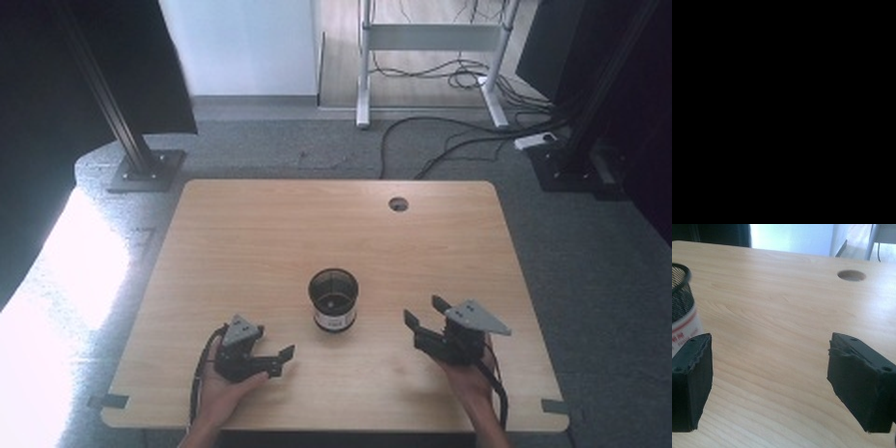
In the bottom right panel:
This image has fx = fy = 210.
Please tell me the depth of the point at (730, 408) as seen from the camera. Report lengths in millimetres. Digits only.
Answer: 189
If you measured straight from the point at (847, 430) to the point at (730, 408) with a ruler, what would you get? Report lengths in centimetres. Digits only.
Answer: 10.2
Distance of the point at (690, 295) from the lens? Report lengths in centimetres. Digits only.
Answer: 19.0
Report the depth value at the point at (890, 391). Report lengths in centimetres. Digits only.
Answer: 7.3
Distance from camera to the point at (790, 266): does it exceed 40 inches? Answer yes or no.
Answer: no
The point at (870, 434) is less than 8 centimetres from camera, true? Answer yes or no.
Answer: no
